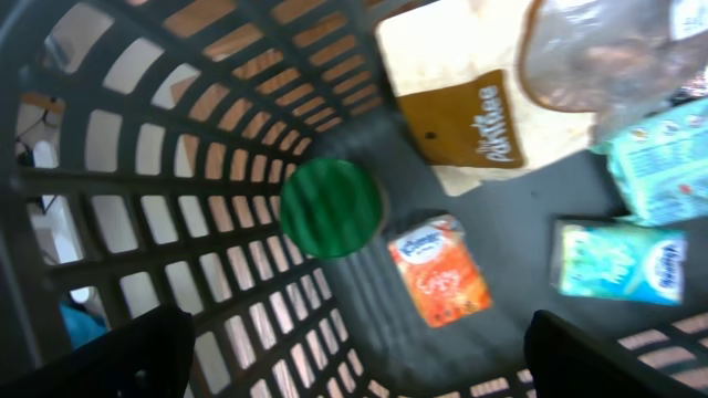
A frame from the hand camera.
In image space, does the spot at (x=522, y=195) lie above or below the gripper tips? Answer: above
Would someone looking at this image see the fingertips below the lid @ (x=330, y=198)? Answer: yes
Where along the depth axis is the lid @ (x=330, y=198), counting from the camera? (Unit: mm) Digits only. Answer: 226
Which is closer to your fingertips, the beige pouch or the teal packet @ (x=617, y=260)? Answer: beige pouch
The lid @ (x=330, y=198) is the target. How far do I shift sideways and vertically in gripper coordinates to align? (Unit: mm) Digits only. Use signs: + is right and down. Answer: (-15, 27)
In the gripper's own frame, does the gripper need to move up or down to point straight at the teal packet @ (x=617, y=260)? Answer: down
